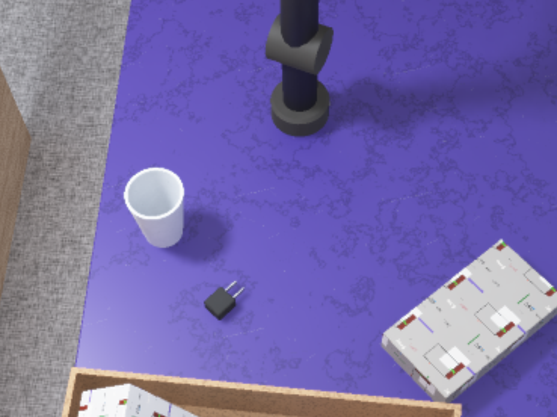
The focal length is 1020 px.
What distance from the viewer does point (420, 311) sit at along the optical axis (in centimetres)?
110.9

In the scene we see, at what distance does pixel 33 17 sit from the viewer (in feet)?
7.373

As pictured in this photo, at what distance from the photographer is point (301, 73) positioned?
3.871 ft

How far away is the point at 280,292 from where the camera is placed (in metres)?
1.166

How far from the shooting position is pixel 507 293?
111.8 cm

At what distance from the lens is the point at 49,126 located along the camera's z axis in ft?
6.901

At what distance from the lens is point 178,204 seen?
112.6cm

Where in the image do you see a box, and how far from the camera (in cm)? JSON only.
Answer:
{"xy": [471, 322], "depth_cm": 110.2}

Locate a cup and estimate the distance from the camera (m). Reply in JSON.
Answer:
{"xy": [157, 200], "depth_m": 1.194}

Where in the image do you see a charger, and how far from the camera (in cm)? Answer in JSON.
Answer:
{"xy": [222, 301], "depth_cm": 114.3}

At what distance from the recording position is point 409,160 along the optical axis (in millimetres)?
1248
